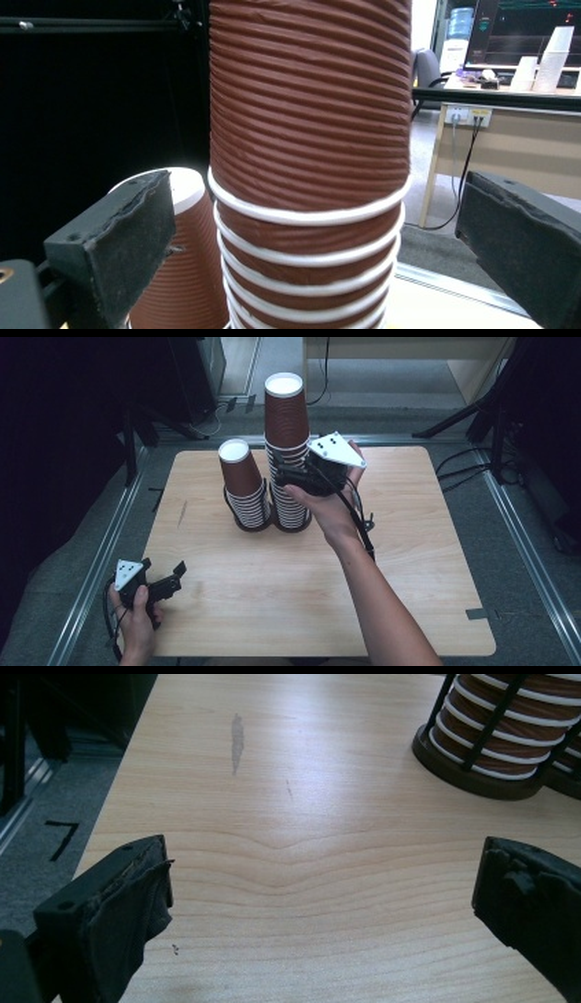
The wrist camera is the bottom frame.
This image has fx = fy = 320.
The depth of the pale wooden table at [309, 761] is 23.7cm.
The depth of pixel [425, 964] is 13.2cm.
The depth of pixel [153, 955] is 11.9cm.
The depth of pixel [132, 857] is 7.6cm.
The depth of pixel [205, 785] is 19.8cm.
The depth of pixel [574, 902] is 6.2cm.
